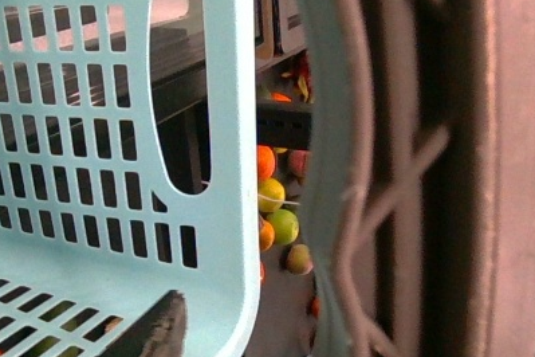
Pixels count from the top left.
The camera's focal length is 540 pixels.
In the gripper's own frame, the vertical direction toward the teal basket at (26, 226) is down.
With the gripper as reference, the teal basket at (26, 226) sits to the left.
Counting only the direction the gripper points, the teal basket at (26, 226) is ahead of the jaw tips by 7.5 in.
